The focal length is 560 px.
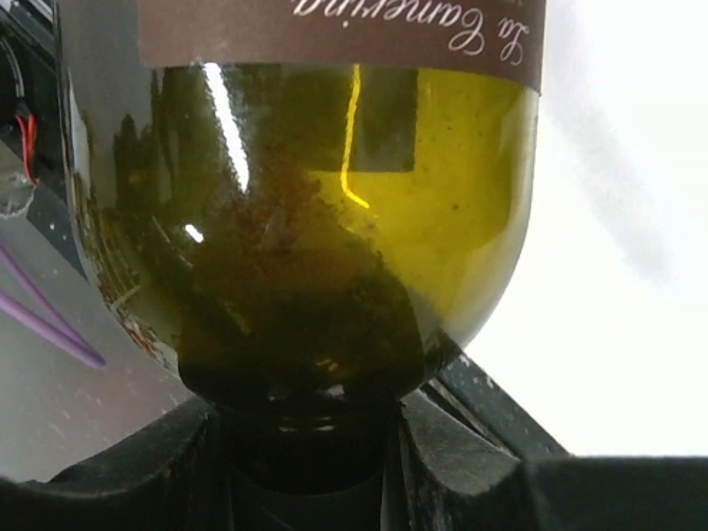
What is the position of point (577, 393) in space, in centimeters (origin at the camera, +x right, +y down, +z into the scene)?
(10.9, 6.3, 27.2)

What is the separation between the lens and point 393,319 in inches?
3.08

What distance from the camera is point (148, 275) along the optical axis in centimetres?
7.6

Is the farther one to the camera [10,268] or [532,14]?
[10,268]

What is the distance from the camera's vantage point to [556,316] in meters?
0.264

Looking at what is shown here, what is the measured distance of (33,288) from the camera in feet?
1.328

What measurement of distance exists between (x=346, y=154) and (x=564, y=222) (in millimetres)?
202

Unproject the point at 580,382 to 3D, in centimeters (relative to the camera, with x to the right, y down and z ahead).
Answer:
(10.9, 5.6, 27.0)

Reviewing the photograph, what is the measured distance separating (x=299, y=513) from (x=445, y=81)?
0.075 meters

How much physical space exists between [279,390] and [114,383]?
0.370 meters

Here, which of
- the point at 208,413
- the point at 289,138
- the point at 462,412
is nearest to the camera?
the point at 289,138

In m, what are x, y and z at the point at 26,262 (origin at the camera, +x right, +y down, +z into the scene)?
(-0.239, -0.002, 0.398)

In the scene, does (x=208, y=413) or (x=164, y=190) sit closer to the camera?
(x=164, y=190)

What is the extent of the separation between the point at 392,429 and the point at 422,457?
0.071 ft

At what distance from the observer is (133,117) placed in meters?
0.072

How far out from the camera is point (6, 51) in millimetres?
321

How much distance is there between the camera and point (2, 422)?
49.0 cm

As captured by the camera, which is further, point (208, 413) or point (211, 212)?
point (208, 413)

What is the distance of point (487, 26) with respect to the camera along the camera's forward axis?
0.246ft

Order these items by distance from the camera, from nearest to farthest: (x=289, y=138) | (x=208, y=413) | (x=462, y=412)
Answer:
(x=289, y=138) < (x=208, y=413) < (x=462, y=412)

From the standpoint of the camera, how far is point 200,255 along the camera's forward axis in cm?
7.2

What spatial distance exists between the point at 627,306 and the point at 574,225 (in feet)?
0.143
